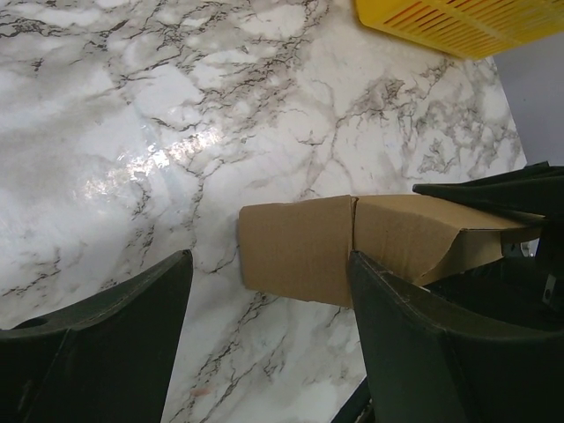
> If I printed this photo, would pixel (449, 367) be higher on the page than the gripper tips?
no
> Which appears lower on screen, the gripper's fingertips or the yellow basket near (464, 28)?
the gripper's fingertips
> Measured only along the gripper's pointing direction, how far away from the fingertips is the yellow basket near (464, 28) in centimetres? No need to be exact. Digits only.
31
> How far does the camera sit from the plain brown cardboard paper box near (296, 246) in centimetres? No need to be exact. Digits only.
18
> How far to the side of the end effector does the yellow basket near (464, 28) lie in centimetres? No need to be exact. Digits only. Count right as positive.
+20
